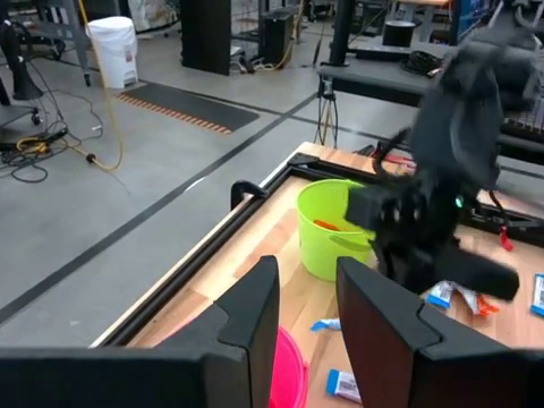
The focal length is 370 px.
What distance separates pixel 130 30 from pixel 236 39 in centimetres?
171.2

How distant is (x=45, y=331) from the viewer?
4.863 ft

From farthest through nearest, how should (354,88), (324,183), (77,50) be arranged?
(77,50) > (354,88) > (324,183)

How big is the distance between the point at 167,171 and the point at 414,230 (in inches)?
94.22

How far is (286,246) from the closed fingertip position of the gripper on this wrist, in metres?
0.557

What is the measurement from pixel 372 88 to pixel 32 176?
236.4cm

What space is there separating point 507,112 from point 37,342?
1718mm

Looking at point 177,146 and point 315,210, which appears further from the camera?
point 177,146

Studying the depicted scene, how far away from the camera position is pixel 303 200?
2.017ft

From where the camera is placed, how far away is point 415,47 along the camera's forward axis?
128.5cm

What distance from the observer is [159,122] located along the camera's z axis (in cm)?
321.6

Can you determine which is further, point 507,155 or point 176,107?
point 176,107

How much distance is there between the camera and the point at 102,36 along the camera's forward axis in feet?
11.642

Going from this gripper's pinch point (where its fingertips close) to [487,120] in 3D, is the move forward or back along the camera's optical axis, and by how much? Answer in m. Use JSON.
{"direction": "forward", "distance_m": 0.162}

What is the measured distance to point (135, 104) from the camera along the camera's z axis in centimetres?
354.4

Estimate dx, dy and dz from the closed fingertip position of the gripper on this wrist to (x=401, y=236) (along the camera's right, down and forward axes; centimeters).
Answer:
(10.5, 0.9, 21.8)

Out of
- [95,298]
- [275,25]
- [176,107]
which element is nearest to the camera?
[95,298]

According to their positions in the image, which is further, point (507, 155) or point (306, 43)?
point (306, 43)

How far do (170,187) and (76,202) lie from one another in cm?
56.0

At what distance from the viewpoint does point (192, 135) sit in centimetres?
301.8

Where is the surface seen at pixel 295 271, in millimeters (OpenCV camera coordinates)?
(39, 113, 612)

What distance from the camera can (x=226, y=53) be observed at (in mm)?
4245

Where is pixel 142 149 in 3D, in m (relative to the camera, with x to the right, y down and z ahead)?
(-0.990, -0.419, 2.810)

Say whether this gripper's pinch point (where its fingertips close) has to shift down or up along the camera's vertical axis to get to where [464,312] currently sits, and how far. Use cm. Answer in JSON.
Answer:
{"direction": "down", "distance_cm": 14.4}

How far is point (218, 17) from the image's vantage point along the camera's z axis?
13.341ft

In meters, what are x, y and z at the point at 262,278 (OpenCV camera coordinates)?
(-0.002, 0.018, 0.088)

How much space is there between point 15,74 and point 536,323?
12.349 ft
